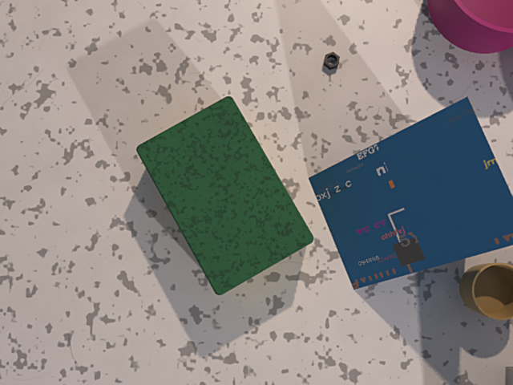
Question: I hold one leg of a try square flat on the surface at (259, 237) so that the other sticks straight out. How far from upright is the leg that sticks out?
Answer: approx. 0 deg

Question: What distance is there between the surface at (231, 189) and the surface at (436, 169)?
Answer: approx. 11.5 centimetres

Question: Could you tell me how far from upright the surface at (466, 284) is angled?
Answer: approx. 3 deg

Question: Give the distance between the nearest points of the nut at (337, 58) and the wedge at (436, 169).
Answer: approx. 6.3 centimetres

